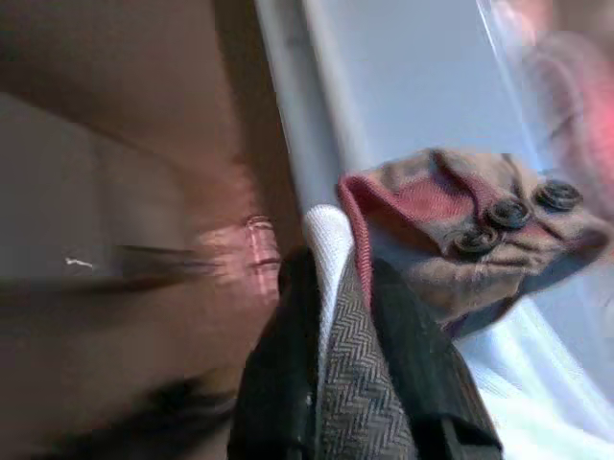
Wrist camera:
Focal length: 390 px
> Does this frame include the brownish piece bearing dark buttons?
Yep
